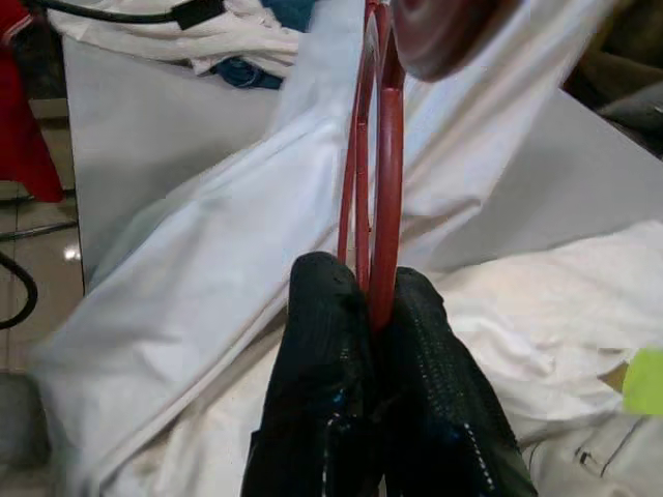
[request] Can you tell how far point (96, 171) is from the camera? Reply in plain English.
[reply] The estimated depth of point (96, 171) from the camera is 39.2 centimetres.
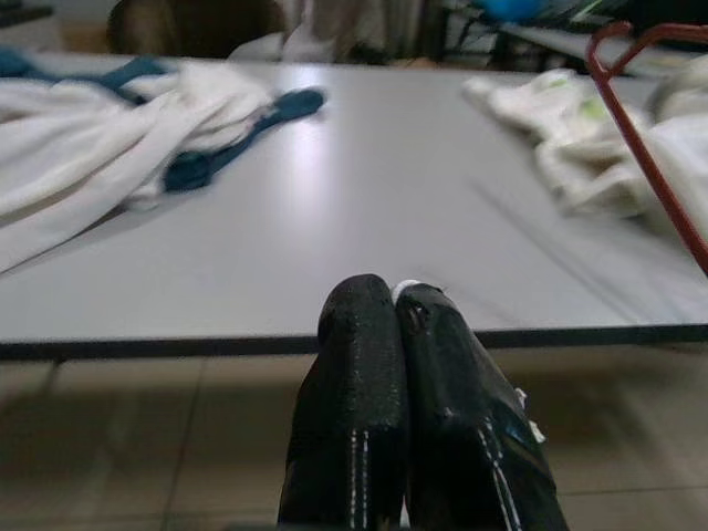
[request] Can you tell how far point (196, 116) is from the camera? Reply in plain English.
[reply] The estimated depth of point (196, 116) from the camera is 40.6 centimetres.
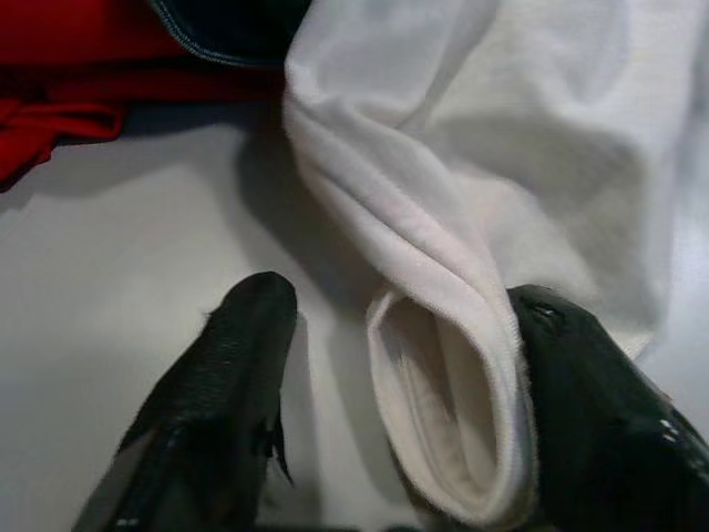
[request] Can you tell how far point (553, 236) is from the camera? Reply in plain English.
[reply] The estimated depth of point (553, 236) from the camera is 10.0 centimetres.
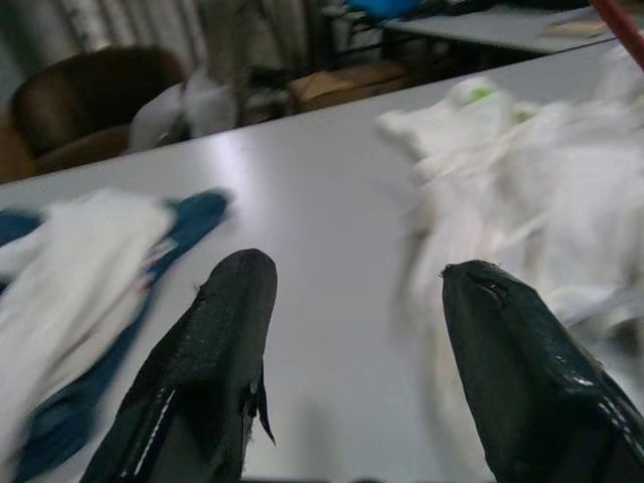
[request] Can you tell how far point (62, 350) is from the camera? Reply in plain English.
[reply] The estimated depth of point (62, 350) from the camera is 26.0 centimetres.
